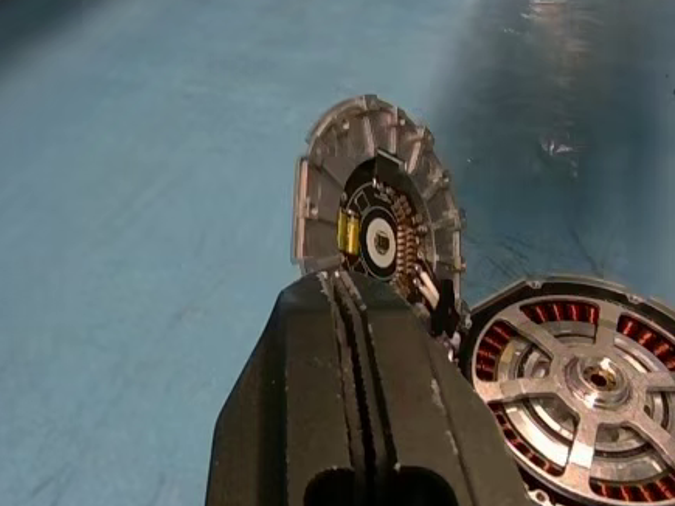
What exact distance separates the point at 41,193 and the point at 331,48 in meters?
0.231

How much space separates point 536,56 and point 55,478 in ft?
1.286

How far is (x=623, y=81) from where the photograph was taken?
410 millimetres

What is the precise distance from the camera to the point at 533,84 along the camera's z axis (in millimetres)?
408

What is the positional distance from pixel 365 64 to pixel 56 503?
333 millimetres

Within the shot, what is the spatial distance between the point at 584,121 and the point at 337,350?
35.0 centimetres

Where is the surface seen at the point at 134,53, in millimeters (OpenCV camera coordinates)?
(-155, -152, 447)

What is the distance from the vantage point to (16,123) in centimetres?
38.9

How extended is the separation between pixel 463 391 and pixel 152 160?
32.1cm

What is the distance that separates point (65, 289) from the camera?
291mm

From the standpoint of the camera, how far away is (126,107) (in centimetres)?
39.8

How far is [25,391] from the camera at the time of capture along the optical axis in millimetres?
253

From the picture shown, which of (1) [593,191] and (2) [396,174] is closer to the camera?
(2) [396,174]

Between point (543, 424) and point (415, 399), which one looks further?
point (543, 424)

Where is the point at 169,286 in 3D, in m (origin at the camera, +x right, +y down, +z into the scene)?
(-0.082, 0.016, 0.293)

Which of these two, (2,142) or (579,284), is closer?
(579,284)

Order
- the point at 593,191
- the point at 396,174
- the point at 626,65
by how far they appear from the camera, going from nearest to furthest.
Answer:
1. the point at 396,174
2. the point at 593,191
3. the point at 626,65

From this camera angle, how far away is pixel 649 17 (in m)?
0.469

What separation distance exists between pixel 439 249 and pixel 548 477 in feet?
0.235

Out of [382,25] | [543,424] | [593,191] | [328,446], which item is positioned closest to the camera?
[328,446]

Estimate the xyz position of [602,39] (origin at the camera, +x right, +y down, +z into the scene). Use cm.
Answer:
(19.0, -15.4, 44.9)

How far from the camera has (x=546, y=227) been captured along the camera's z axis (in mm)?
318

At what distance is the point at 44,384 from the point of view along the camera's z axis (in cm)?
25.6
